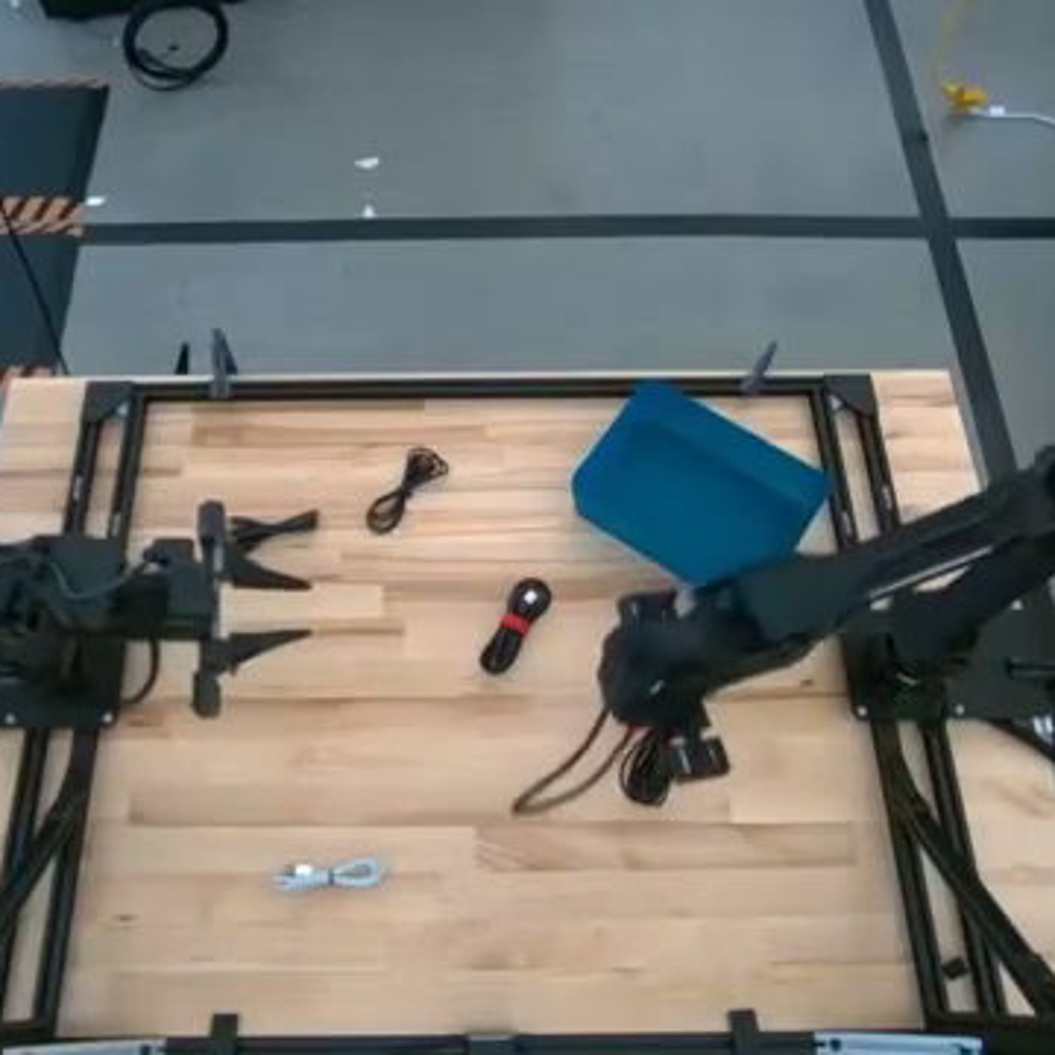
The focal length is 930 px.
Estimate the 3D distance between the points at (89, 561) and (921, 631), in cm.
74.1
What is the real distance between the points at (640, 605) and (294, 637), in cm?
32.2
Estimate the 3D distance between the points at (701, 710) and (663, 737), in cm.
4.3
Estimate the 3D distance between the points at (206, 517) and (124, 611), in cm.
10.2
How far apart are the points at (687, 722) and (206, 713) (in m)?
0.419
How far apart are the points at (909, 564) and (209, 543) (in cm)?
56.4
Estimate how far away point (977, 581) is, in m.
0.816
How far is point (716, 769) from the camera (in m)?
0.822
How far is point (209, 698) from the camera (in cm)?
75.4
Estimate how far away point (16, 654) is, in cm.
88.4
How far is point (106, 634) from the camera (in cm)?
76.6
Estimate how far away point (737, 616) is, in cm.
72.5
